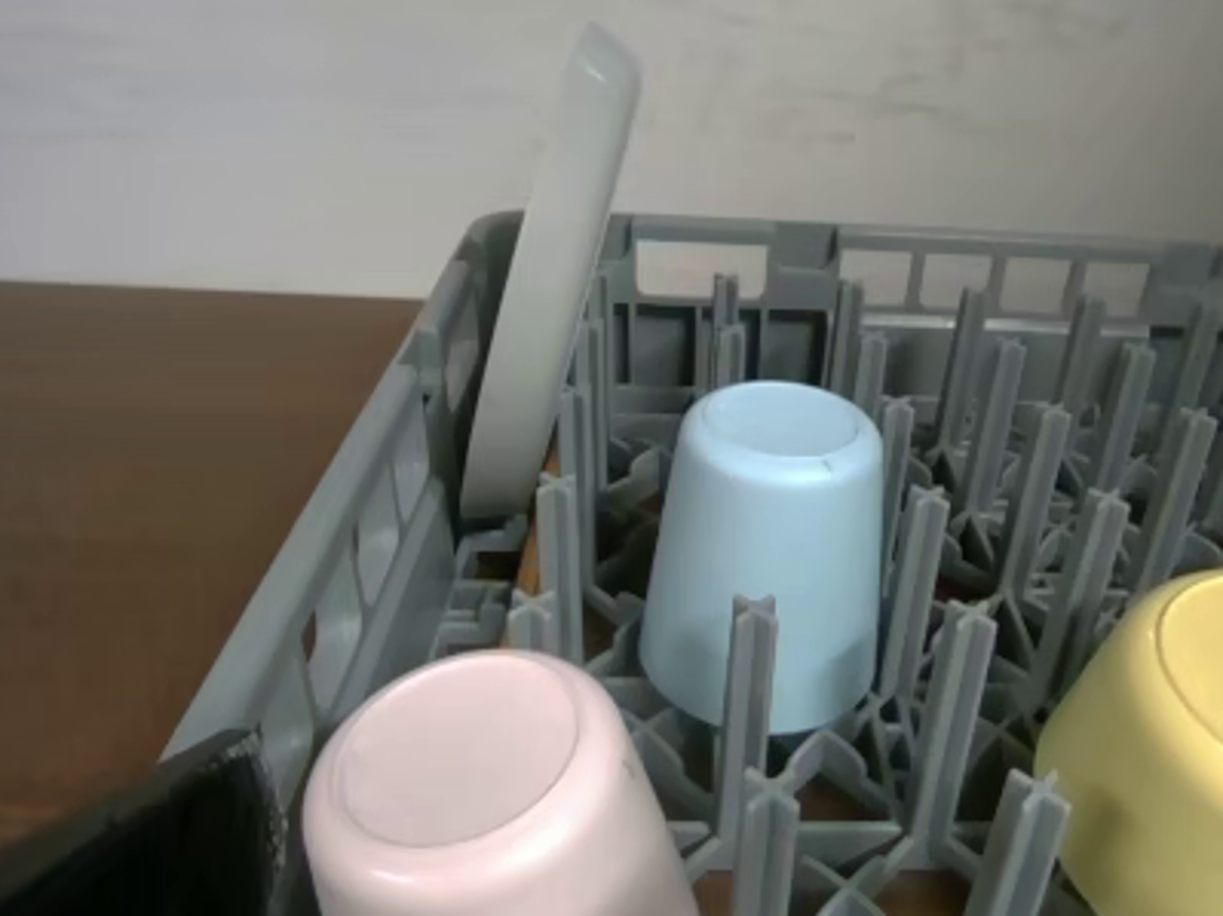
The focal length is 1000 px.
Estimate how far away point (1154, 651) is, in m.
0.232
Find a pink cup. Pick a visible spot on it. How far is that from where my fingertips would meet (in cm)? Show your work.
Where the fingertips would meet: pixel (746, 787), depth ≈ 9.5 cm
Pink cup: pixel (495, 865), depth ≈ 16.2 cm
Ahead = object depth - fingertip depth = 16.2 - 9.5 = 6.7 cm
Right of the fingertips ≈ -4.1 cm
Down from the fingertips ≈ 3.8 cm
Distance = √(ahead² + right² + down²) = √(6.7² + (-4.1)² + 3.8²) = 8.7 cm
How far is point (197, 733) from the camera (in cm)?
18.6
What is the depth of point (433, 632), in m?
0.329
